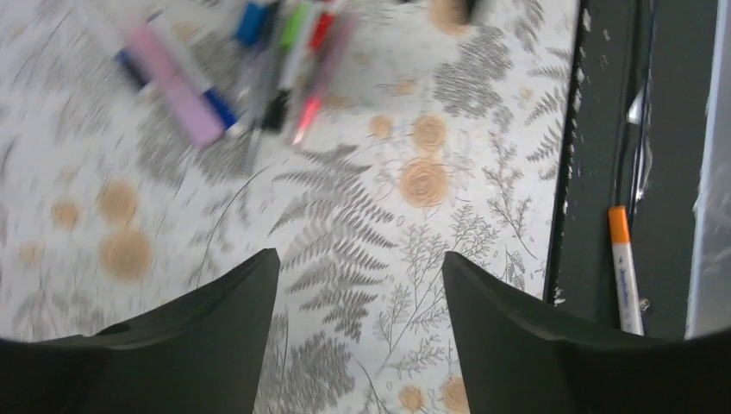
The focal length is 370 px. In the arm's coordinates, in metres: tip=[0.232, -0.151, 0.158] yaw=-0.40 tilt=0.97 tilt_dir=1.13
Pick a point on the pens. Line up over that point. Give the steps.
Pens: at (284, 59)
Where the gripper would land: (351, 251)
Gap right in the picture ≈ -0.054 m
Gap up in the picture ≈ 0.152 m
Picture right, in the arm's axes = (cos(yaw), sin(yaw)) = (cos(-0.40), sin(-0.40)) = (0.921, -0.389)
Picture up, in the arm's axes = (-sin(yaw), cos(yaw)) = (0.389, 0.921)
Move = gap right * picture right + gap up * picture up = -0.054 * (0.921, -0.389) + 0.152 * (0.389, 0.921) = (0.009, 0.161) m
Target = tip + move = (0.232, -0.151) + (0.009, 0.161) = (0.241, 0.010) m
Length of the move = sqrt(0.009^2 + 0.161^2) = 0.161 m
Lined up before moving (within 0.02 m)? 0.161 >= 0.02, so no
